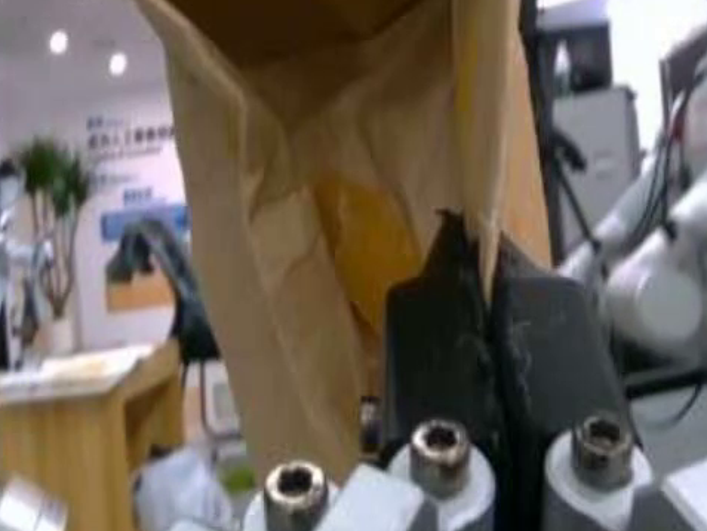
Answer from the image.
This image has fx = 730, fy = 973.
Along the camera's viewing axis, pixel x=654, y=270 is 97 centimeters out.
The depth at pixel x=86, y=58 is 652 centimeters.
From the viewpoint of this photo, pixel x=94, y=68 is 653 centimeters away.
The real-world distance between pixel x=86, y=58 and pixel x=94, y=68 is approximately 9 centimeters.
